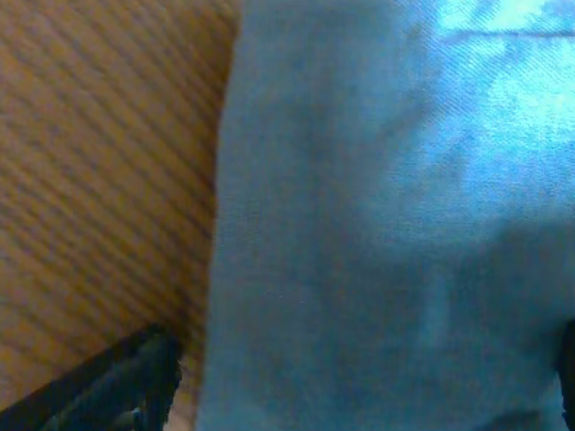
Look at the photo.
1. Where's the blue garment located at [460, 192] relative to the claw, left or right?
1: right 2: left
1
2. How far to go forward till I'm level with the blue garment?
1.1 cm.
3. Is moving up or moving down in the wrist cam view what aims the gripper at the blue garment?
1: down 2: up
2
